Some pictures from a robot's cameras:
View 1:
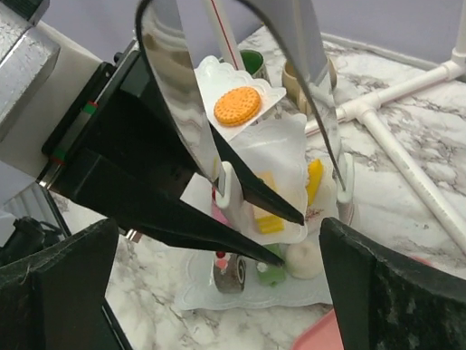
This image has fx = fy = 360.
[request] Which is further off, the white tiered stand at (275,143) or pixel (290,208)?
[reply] the white tiered stand at (275,143)
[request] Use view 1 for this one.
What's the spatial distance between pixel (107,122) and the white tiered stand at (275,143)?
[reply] about 0.345 metres
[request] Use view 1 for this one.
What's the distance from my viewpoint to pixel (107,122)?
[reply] about 0.156 metres
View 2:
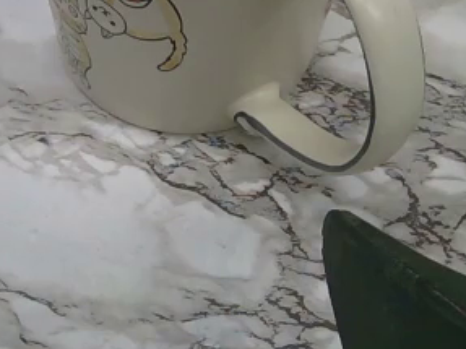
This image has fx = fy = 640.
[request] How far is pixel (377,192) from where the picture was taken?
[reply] about 0.226 metres
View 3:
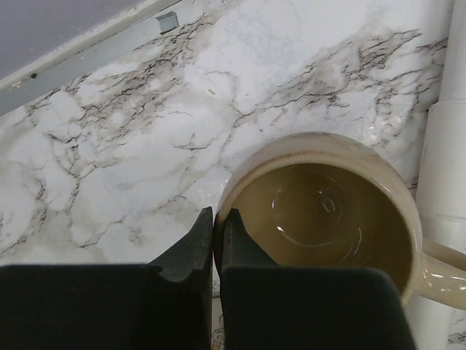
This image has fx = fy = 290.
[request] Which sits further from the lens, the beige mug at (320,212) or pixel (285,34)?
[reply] pixel (285,34)
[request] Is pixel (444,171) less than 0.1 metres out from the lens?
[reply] no
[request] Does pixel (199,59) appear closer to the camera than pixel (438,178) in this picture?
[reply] no
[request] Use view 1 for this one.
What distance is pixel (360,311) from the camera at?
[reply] about 0.102 metres
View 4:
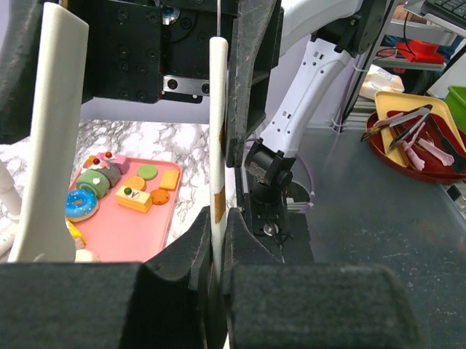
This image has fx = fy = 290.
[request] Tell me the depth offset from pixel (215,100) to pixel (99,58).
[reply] about 0.056 metres
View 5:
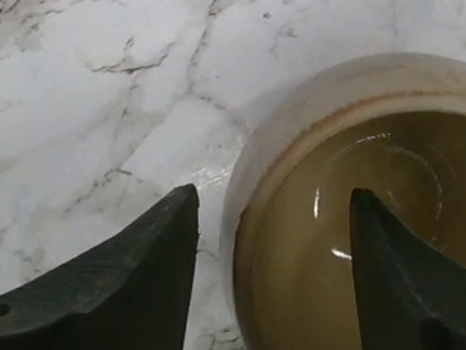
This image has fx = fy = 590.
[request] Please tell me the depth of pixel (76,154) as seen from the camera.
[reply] about 0.233 metres
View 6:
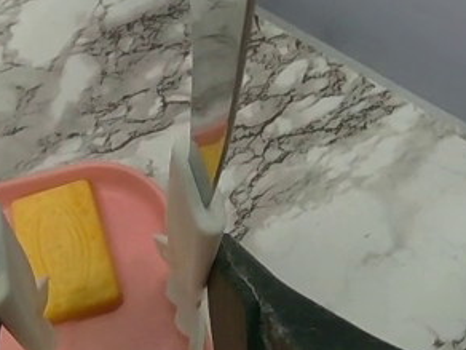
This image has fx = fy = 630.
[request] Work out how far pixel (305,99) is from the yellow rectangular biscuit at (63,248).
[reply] about 0.130 metres
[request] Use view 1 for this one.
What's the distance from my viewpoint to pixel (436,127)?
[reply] about 0.588 metres
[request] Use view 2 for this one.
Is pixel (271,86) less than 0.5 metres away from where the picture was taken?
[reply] yes
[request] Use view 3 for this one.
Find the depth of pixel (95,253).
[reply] about 0.245 metres
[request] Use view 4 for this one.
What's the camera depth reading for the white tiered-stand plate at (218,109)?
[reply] about 0.097 metres
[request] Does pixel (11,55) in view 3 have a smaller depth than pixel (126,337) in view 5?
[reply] no
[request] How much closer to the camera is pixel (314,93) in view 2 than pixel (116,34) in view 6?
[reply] 0.072 metres
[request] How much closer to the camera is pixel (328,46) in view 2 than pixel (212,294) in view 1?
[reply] 0.260 metres
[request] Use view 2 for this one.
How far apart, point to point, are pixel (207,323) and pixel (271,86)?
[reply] about 0.080 metres
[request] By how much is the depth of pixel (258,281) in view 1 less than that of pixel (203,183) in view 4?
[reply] 0.142 metres
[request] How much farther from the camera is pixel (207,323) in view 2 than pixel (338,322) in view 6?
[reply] 0.101 metres
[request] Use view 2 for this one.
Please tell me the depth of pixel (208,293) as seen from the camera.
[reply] about 0.203 metres
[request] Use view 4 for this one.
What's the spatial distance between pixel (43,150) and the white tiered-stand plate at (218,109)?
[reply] about 0.062 metres
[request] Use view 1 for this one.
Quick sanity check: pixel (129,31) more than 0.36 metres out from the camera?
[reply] yes
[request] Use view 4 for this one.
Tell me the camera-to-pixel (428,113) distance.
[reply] about 0.782 metres
